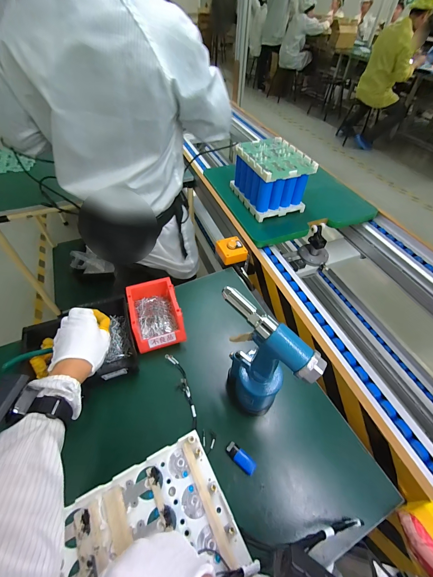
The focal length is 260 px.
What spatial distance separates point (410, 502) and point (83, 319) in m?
0.64

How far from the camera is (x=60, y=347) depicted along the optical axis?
423 mm

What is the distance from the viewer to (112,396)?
20.63 inches

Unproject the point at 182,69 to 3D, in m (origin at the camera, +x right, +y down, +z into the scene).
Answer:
(-0.069, -0.439, 0.515)

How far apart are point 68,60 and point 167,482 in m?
0.73

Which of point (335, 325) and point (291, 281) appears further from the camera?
point (335, 325)

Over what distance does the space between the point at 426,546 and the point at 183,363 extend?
1.555 feet

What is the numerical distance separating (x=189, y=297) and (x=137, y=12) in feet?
1.94

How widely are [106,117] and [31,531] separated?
0.67 meters

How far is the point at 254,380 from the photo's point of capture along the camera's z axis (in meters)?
0.43

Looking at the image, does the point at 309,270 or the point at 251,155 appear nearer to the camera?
the point at 251,155

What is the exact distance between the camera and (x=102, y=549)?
27.7 centimetres

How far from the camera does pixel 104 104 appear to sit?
1.728 ft

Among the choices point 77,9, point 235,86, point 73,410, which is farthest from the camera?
point 235,86

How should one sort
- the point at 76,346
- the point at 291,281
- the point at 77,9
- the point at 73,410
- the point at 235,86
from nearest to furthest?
the point at 73,410, the point at 76,346, the point at 77,9, the point at 291,281, the point at 235,86

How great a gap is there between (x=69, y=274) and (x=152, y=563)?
1.68 m

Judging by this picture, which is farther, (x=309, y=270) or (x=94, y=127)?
(x=309, y=270)

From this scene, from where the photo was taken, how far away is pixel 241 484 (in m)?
0.44

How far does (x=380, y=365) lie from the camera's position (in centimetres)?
106.6

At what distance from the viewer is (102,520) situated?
29.3 centimetres

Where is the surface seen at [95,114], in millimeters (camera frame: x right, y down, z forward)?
(-253, -364, 536)

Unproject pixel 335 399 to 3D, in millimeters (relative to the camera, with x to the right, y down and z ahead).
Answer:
(265, 247, 569)

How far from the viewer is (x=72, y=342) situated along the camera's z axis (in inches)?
15.97
